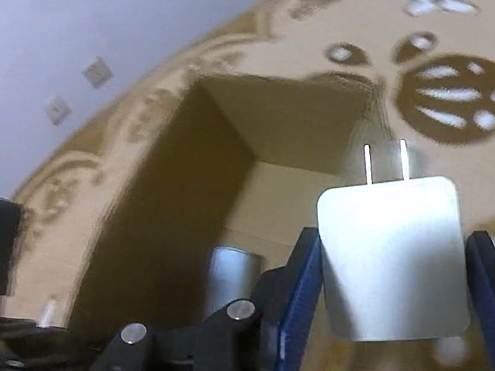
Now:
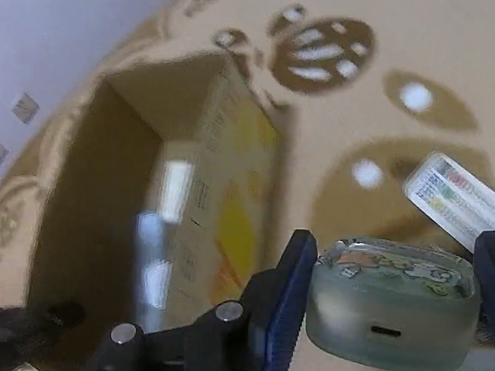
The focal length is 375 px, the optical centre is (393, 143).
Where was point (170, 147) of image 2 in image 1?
[265, 168]
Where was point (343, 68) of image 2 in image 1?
[481, 119]
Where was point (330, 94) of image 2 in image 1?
[467, 147]
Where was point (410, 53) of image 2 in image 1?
out of view
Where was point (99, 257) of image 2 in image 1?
[163, 286]
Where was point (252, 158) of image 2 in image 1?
hidden
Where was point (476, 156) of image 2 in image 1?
out of view
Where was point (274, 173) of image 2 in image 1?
hidden
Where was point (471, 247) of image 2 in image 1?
out of view
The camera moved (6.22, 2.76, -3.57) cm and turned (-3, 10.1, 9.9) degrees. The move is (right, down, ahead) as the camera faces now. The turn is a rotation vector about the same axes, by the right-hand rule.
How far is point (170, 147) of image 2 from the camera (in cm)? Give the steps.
In image 1: (265, 168)
Lens distortion: too large to triangulate
Estimated depth ≈ 33.1 cm
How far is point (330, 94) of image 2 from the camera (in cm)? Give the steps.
In image 1: (467, 147)
Lens distortion: small
Corrected for the turn = (467, 147) rotated by (3, -10.1, -9.9) degrees = (398, 121)
Parallax in x = 398 − 330 = 68 px
Pixels from centre = 398 − 393 = 5 px
Depth = (focal length × move right − pixels from centre × move ahead) / parallax = (375 × 6.22 − 5 × (-3.57)) / 68 = (2332.5 − (-17.85)) / 68 = 2350.35 / 68 = 34.6 cm
